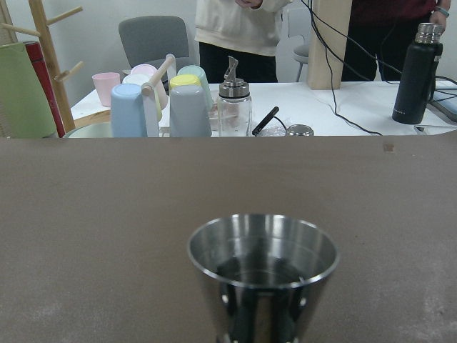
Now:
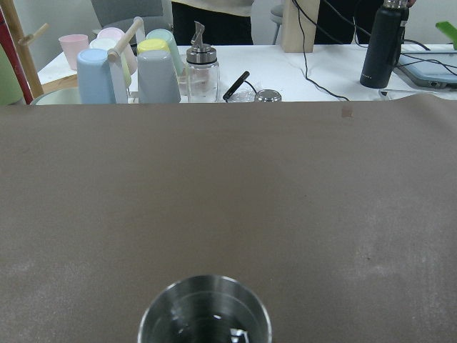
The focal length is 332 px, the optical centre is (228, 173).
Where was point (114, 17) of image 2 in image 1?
[143, 58]
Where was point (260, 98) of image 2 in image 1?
[291, 133]
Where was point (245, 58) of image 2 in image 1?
[273, 94]
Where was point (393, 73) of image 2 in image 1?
[427, 109]
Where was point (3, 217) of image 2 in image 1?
[30, 253]
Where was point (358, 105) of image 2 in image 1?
[399, 140]
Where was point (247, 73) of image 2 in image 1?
[277, 108]
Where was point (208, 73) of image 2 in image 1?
[239, 108]
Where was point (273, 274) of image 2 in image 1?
[328, 329]
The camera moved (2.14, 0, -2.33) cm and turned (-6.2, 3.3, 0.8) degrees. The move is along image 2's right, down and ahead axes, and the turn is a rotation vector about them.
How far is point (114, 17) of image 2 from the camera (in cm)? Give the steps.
In image 1: (143, 58)
Lens distortion: small
With the camera's turn undone = (143, 58) rotated by (6.2, -3.3, -0.8) degrees = (116, 15)
Disparity in x = 116 - 114 = 2 px, too small to triangulate
Depth by eye: about 187.0 cm
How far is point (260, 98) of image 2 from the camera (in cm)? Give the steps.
In image 1: (291, 133)
Lens distortion: small
With the camera's turn undone = (291, 133) rotated by (6.2, -3.3, -0.8) degrees = (272, 96)
Disparity in x = 272 - 260 = 12 px
Pixels from centre = 272 - 228 = 44 px
Depth = (focal length * move right - pixels from centre * move ahead) / disparity = (332 * 2.14 - 44 * (-2.33)) / 12 = (710.48 - (-102.52)) / 12 = 813 / 12 = 67.8 cm
